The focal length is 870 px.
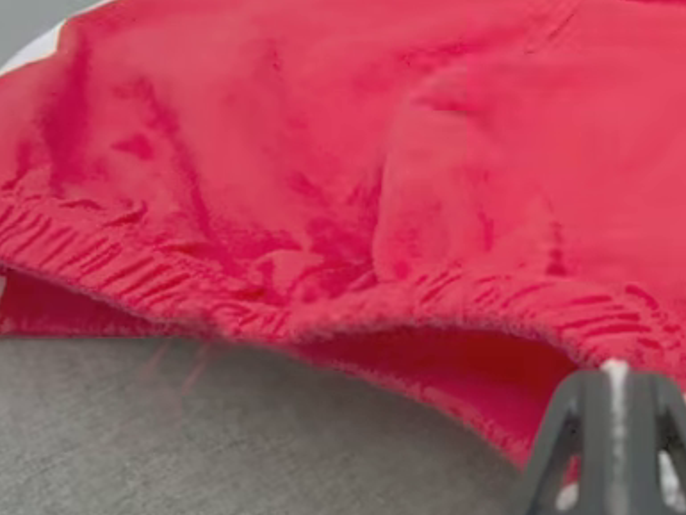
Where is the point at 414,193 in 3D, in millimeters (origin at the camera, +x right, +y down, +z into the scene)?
(17, -15, 218)

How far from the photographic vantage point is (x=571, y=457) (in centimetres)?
8.8

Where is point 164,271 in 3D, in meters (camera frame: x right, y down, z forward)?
(-0.038, 0.004, 0.218)

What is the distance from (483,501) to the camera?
18.5cm

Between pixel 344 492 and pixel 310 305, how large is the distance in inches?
1.59

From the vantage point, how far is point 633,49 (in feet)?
0.93

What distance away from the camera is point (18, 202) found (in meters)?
0.23

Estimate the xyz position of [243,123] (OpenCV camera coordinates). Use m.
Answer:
(-0.025, -0.036, 0.261)

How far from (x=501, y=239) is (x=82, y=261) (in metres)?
0.09

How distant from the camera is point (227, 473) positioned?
20.0 cm

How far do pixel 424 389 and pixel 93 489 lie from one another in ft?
0.23

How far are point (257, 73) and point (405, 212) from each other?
0.273 feet

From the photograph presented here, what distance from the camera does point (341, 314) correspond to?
7.27 inches

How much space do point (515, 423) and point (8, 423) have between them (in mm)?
115

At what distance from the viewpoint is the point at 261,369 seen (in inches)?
8.67

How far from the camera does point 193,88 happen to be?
27.0 cm

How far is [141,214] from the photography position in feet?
0.78
